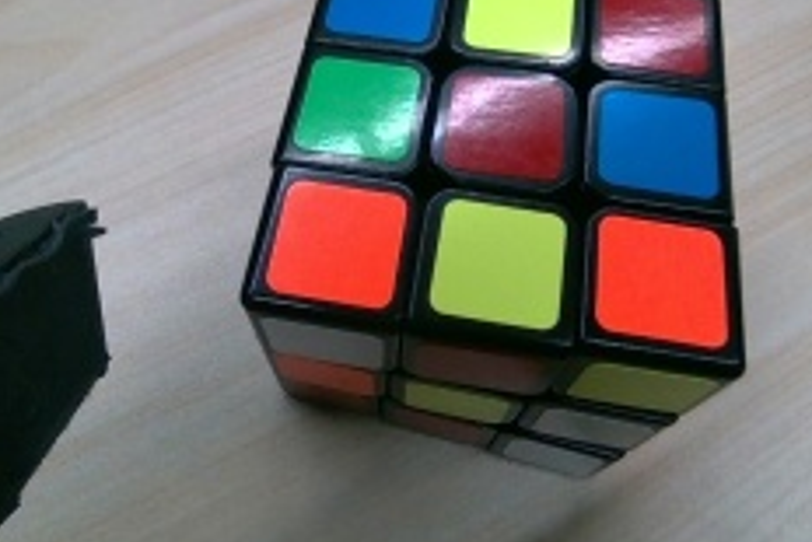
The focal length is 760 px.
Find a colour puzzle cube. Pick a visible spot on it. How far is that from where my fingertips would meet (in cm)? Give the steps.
Where the fingertips would meet: at (467, 239), depth: about 11.4 cm
Colour puzzle cube: at (491, 281), depth: about 8.5 cm
Ahead = object depth - fingertip depth = 8.5 - 11.4 = -2.9 cm
Right of the fingertips: about 0.0 cm
Down from the fingertips: about 0.3 cm
Distance = sqrt(ahead^2 + right^2 + down^2) = sqrt((-2.9)^2 + 0.0^2 + 0.3^2) = 2.9 cm
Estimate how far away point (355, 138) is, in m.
0.094
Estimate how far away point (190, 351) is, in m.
0.141
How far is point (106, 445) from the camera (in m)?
0.133
